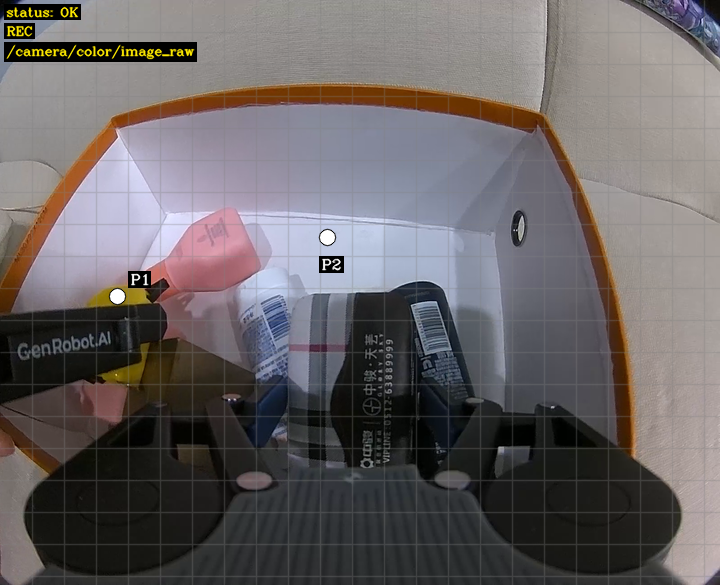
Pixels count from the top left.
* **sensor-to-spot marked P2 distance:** 233 mm.
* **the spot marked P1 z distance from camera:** 141 mm.
